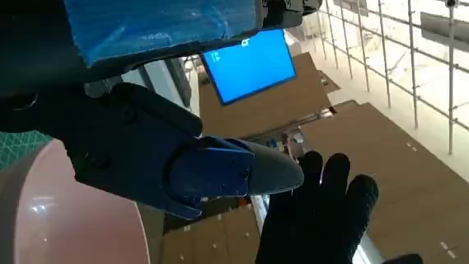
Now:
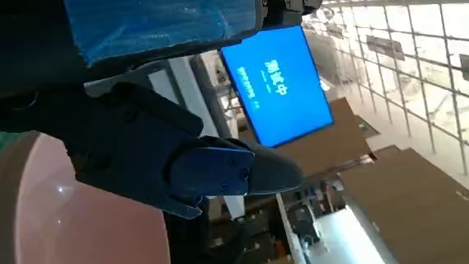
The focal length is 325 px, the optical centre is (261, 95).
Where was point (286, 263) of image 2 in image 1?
[246, 211]
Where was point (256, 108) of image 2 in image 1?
[217, 61]
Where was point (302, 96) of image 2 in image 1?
[264, 49]
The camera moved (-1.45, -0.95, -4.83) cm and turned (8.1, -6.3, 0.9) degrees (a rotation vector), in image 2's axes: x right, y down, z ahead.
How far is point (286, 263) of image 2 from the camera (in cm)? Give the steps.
Match in image 1: (246, 211)
Lens distortion: small
Without the rotation = (246, 211) rotated by (-8.1, 6.3, -0.9) degrees = (284, 266)
Shift in y = 266 − 263 = 3 px, too small to triangulate
Depth ≈ 268.6 cm
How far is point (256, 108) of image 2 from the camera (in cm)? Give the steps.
Match in image 1: (217, 61)
Lens distortion: small
Without the rotation = (217, 61) rotated by (-8.1, 6.3, -0.9) degrees = (253, 108)
Shift in x = 253 − 256 = -3 px, too small to triangulate
Depth ≈ 140.4 cm
